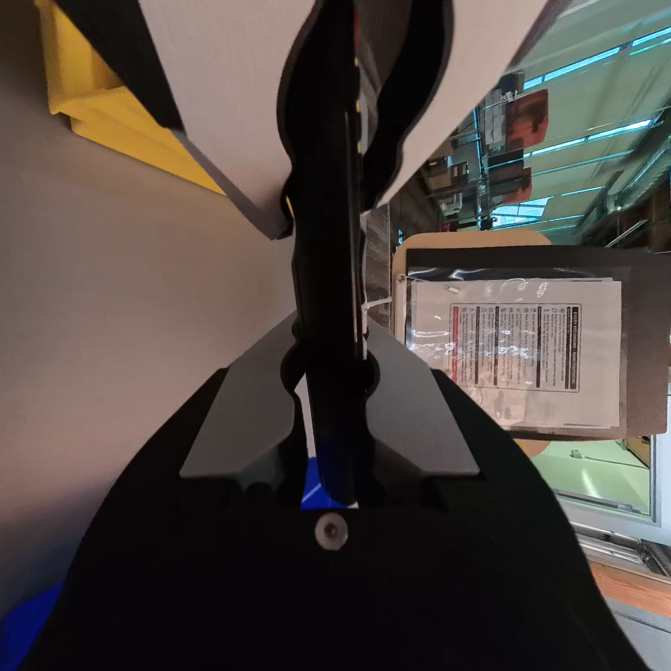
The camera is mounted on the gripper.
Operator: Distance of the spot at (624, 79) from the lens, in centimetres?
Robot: 310.1 centimetres
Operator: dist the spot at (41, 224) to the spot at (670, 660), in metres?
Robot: 6.302 metres
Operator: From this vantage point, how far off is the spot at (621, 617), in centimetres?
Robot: 341.6 centimetres
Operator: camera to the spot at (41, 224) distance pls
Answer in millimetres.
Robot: 191 millimetres
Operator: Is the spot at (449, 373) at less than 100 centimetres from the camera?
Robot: yes
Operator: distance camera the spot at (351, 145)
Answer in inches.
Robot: 2.6 inches
